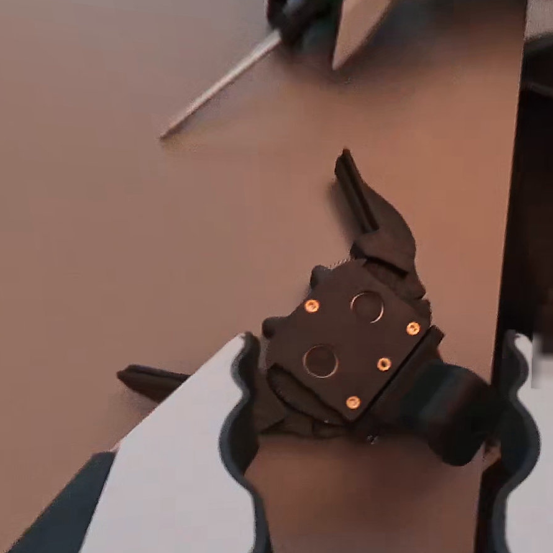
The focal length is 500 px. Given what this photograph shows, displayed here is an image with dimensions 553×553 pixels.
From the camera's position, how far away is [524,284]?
0.253 metres

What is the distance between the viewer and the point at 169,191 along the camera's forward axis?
244 millimetres

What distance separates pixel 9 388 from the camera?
0.685 feet

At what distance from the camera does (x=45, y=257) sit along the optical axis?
0.230 metres

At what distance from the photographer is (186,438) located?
0.308ft

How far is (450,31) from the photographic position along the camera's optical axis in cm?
29.0

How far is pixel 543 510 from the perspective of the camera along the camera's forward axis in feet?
0.214

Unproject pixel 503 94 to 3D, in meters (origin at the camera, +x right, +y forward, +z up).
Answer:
(0.125, 0.276, 0.095)

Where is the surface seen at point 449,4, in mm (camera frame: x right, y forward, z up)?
(99, 296, 144)

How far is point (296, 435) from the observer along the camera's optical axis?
20.2 centimetres

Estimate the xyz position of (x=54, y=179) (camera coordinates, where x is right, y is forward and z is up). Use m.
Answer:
(-0.086, 0.244, 0.034)

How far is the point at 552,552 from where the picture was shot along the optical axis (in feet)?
0.191
